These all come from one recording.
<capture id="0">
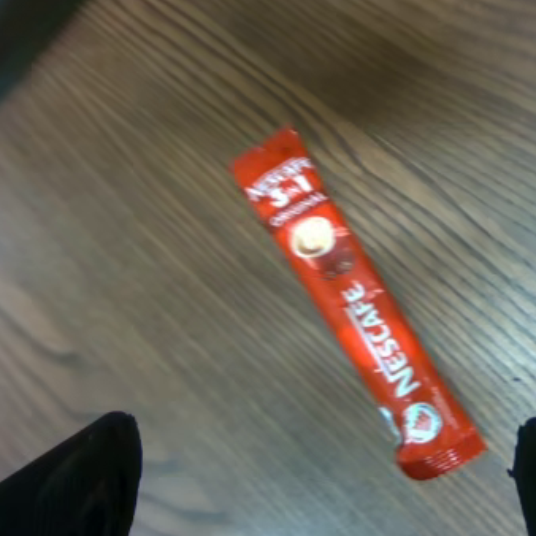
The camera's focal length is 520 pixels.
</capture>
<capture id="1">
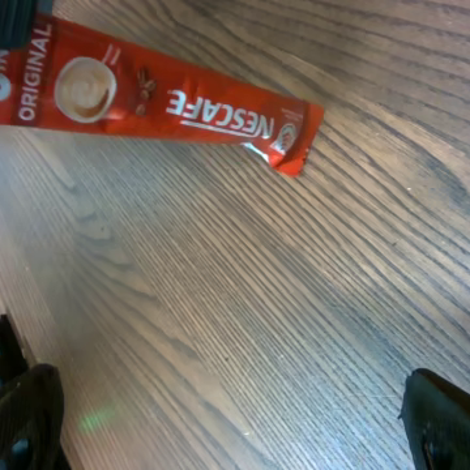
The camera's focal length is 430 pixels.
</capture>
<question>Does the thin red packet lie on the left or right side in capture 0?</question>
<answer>right</answer>
